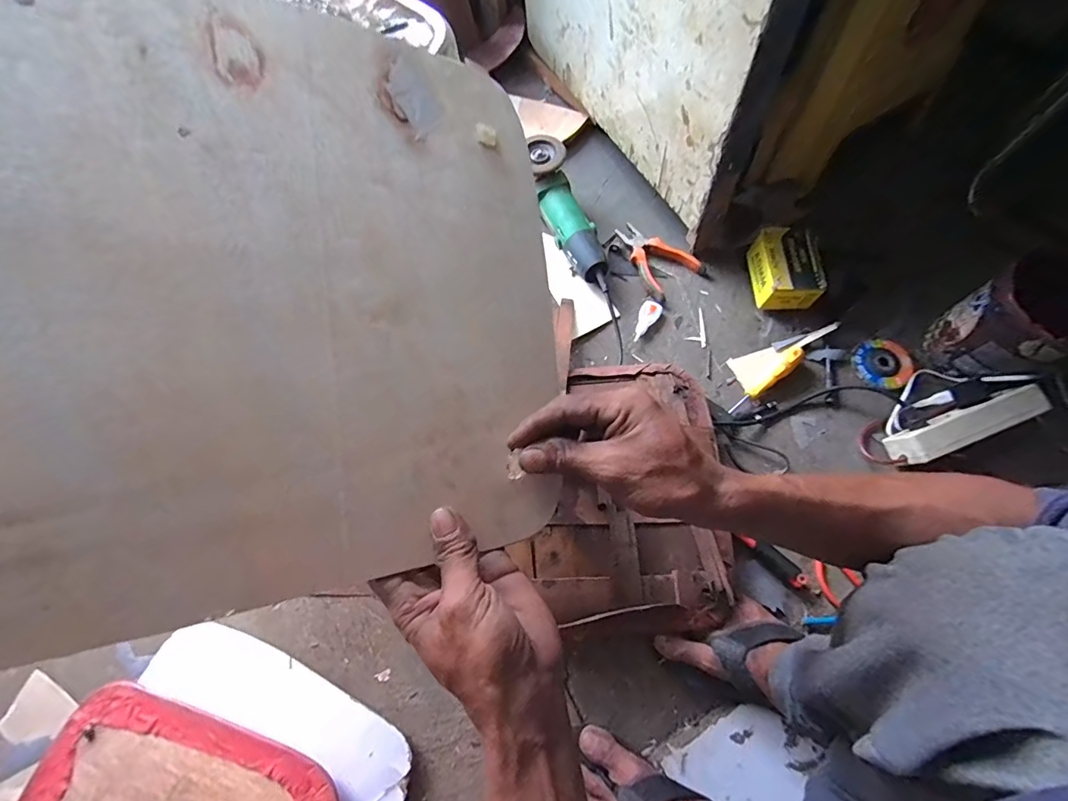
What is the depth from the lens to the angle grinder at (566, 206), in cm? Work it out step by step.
Edges: (543, 134), (604, 293)
Actual span parallel to the image plane: about 28.4 cm
Span in the image = sqrt((604 - 543)^2 + (293 - 134)^2) = 170 px
Focal length: about 460 px
Depth = focal length * actual span / span in the image = 460 * 28.4 / 170 = 76.8 cm
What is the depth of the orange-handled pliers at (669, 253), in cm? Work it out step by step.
Edges: (619, 230), (663, 302)
Actual span parallel to the image plane: about 14.4 cm
Span in the image = sqrt((663 - 619)^2 + (302 - 230)^2) = 84 px
Depth = focal length * actual span / span in the image = 460 * 14.4 / 84 = 78.9 cm
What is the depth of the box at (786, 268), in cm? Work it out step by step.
Edges: (786, 227), (786, 310)
Actual span parallel to the image plane: about 13.3 cm
Span in the image = 310 - 227 = 83 px
Depth = focal length * actual span / span in the image = 460 * 13.3 / 83 = 73.7 cm
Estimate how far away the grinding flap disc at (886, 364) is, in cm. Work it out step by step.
Edges: (851, 364), (914, 364)
Actual span parallel to the image plane: about 9.6 cm
Span in the image = 914 - 851 = 63 px
Depth = focal length * actual span / span in the image = 460 * 9.6 / 63 = 70.1 cm
